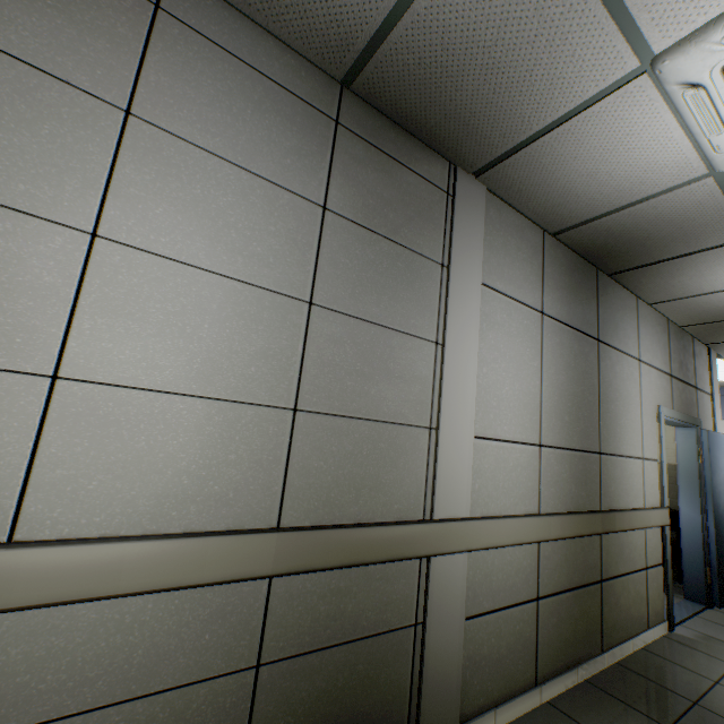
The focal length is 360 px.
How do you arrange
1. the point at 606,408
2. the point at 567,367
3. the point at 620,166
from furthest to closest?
the point at 606,408 → the point at 567,367 → the point at 620,166

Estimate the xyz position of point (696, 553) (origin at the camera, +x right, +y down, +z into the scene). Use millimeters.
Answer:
(4008, 2299, 4340)

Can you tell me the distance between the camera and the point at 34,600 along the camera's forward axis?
102 centimetres

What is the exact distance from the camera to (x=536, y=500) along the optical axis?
252cm

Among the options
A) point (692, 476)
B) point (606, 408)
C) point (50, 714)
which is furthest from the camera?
point (692, 476)

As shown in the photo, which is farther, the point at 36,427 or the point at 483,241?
the point at 483,241

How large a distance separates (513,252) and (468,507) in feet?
5.89

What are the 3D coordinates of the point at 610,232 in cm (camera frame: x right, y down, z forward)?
(194, -101, 283)

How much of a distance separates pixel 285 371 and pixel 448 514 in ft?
3.96

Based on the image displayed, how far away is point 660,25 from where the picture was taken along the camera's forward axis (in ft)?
4.79

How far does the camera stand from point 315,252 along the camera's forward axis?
1.70 m

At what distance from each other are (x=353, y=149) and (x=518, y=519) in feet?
7.83

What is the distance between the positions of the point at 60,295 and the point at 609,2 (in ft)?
7.50

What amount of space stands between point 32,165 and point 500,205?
257 centimetres

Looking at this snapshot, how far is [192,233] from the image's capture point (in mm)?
1397

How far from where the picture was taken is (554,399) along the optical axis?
2.77 meters

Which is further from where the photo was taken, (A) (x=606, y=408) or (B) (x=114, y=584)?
(A) (x=606, y=408)

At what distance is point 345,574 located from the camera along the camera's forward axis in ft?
5.33

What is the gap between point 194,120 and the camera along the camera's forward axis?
144cm

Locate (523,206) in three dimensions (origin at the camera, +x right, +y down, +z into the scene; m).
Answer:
(1.18, -1.13, 2.64)

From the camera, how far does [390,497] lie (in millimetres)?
1808

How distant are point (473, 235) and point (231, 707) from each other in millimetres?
2609
